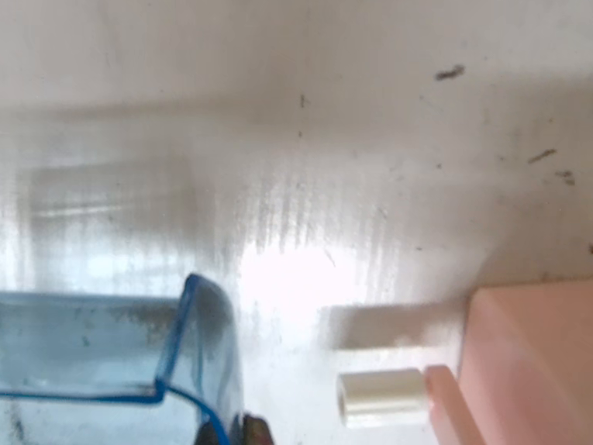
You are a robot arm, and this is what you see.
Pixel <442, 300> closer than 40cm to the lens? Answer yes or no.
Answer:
Yes.
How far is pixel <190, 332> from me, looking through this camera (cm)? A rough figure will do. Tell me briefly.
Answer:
The camera is 11cm from pixel <190, 332>.
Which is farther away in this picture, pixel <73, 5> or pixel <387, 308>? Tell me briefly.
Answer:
Pixel <387, 308>, I'd say.
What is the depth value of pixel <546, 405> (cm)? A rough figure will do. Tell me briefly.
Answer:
Looks like 11cm.
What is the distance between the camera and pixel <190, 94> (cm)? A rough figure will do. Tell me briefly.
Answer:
Close to 11cm.
